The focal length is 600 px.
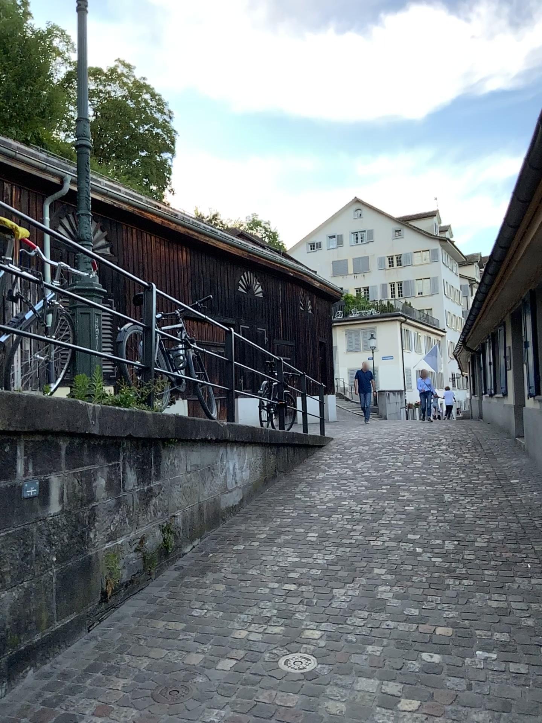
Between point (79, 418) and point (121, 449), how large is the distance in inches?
26.0

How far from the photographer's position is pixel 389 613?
11.0 ft

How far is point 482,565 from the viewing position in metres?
4.03

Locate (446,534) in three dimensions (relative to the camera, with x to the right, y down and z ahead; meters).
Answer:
(1.39, 1.42, 4.73)

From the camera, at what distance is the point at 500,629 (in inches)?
123

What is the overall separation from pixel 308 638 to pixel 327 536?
5.67ft

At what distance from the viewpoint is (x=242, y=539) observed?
483cm

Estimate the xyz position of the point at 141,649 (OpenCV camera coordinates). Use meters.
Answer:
(-0.65, 1.49, 3.03)

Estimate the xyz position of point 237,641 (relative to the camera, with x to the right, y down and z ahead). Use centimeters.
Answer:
(-17, 148, 309)

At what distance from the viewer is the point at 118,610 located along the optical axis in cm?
351

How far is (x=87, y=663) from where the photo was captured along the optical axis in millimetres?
2896

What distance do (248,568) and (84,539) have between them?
1284 mm

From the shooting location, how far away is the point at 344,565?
414 centimetres

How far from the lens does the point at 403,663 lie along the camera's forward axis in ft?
9.25

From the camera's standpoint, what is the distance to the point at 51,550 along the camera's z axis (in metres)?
3.04
